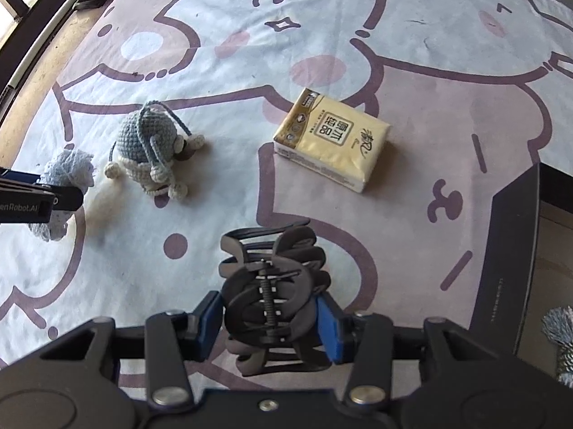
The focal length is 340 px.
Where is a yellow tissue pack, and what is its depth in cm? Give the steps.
Pixel: (336, 140)
Edge pixels: (286, 116), (377, 160)
Size in the image = √((377 - 286)² + (160 - 116)²) = 101 px
Actual size ≈ 7.3 cm
Distance from the camera = focal length × actual size / size in the image = 340 × 7.3 / 101 = 24.6 cm
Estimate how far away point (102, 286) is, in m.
0.255
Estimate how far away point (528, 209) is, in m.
0.165
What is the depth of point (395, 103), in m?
0.264
